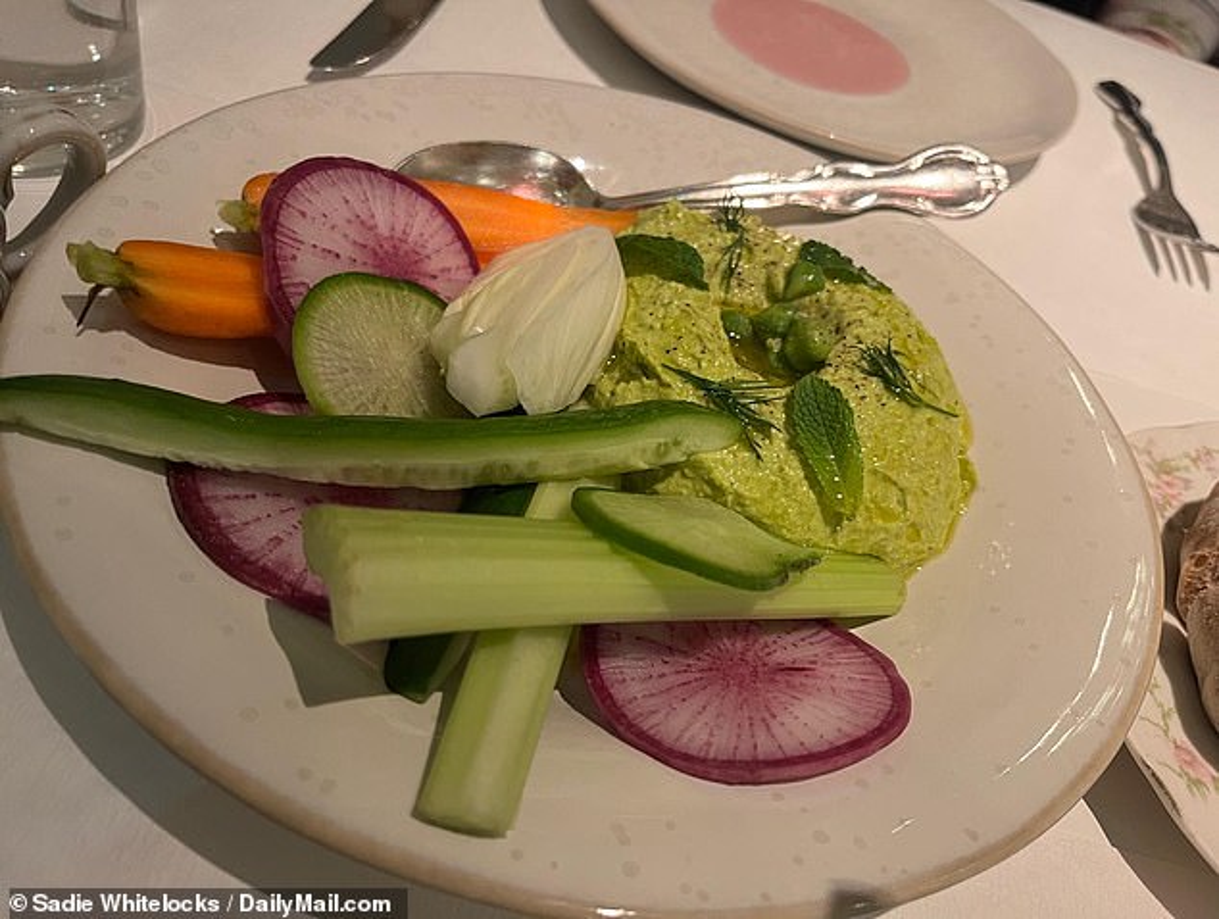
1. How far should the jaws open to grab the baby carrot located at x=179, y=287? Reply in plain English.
Best guess: 2.2cm.
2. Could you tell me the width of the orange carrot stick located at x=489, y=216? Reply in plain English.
Around 2.1cm across.
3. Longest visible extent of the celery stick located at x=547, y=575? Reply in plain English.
around 12.7cm
